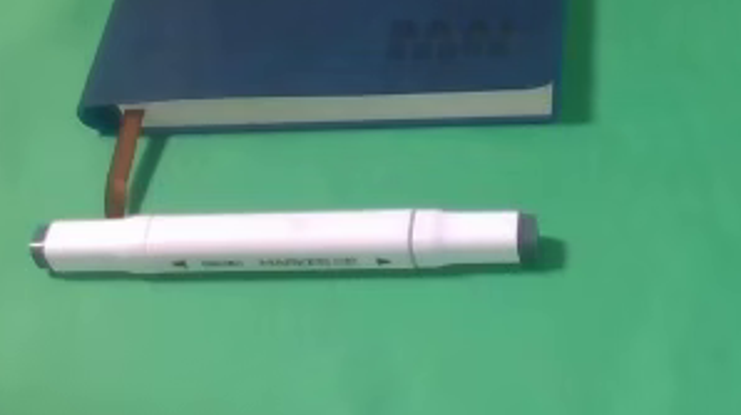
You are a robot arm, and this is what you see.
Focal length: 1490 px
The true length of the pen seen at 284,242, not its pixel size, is 152 millimeters.
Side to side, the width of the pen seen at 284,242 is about 18 millimeters.
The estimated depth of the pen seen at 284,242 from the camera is 445 millimeters.
